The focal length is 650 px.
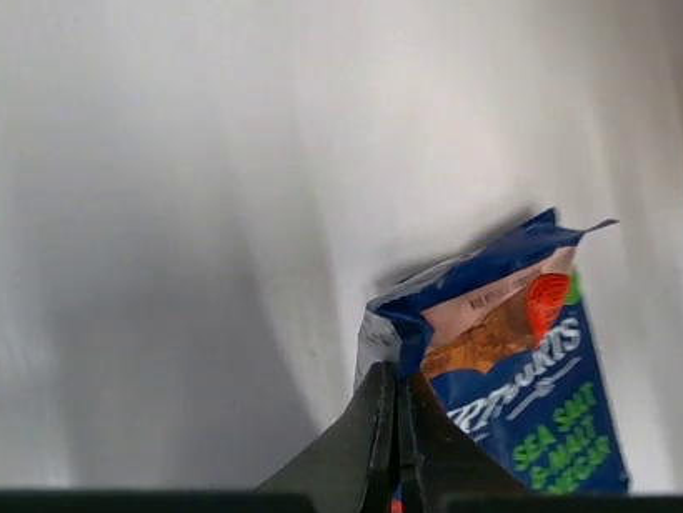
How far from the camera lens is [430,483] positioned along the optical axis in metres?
0.078

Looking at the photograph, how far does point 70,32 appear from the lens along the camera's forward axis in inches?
9.91

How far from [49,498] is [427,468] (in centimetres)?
5.8

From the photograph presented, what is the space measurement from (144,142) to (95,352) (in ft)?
0.268

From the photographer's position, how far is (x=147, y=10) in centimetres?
27.1

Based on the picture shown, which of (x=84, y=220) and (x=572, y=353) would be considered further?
(x=572, y=353)

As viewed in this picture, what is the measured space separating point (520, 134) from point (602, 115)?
0.342ft

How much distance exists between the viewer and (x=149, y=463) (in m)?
0.239

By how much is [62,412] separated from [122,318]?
0.124 feet

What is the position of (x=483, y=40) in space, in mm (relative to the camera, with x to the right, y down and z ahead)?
(87, -130, 394)

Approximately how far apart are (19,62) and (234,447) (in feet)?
0.522

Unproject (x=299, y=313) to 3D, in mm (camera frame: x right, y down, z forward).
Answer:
(-18, 25, 287)

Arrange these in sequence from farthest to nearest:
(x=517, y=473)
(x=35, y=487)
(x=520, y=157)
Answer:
(x=520, y=157) → (x=517, y=473) → (x=35, y=487)

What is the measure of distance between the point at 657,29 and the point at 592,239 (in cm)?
23.3

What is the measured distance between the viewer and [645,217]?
1.576ft

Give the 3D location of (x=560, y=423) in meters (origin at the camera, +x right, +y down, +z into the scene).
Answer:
(0.120, 0.092, 0.341)

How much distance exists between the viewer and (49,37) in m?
0.247

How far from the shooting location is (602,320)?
42.5cm

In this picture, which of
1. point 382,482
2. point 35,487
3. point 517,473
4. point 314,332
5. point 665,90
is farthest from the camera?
point 665,90

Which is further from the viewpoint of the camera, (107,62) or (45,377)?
(107,62)

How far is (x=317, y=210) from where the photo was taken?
30.2 cm

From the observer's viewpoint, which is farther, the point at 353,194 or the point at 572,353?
the point at 572,353

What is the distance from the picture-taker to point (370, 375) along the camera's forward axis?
133 millimetres
